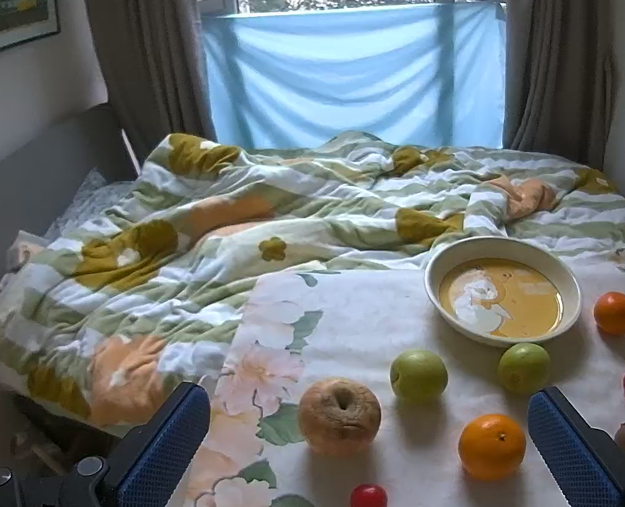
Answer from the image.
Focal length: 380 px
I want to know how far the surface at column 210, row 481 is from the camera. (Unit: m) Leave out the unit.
0.30

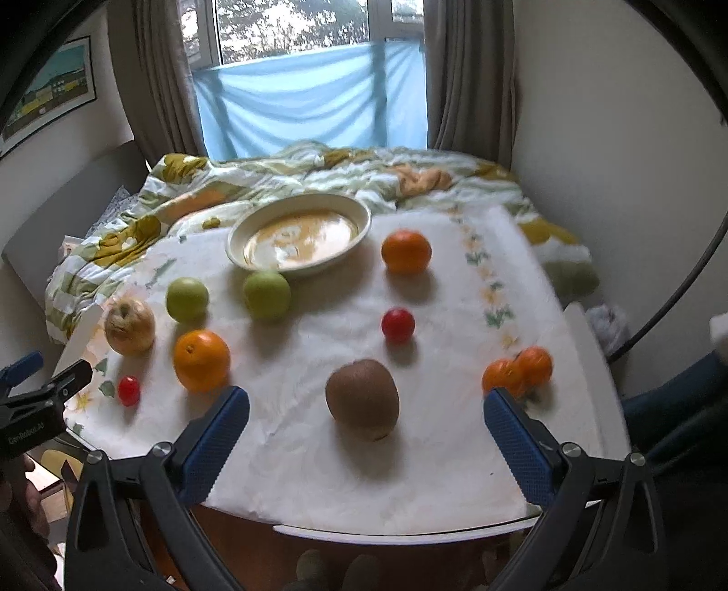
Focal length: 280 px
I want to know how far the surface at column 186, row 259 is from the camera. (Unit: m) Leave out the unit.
0.38

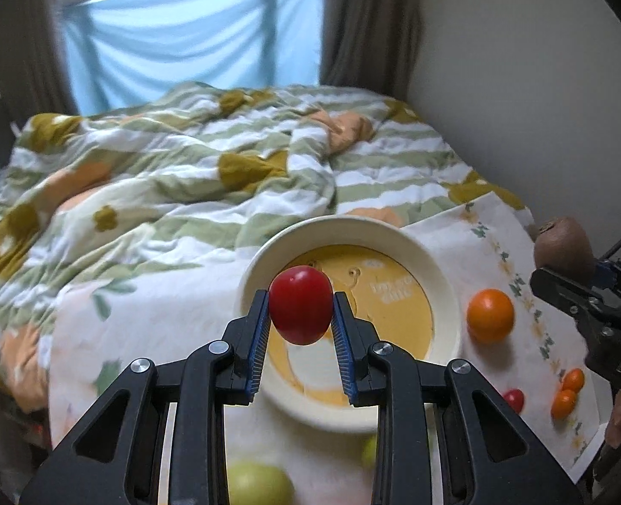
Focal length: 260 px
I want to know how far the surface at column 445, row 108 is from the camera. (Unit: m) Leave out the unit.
0.91

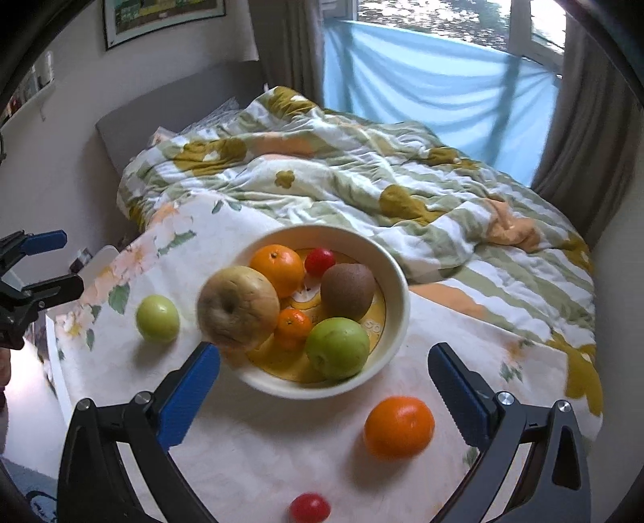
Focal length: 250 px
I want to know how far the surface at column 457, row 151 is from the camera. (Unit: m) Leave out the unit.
0.89

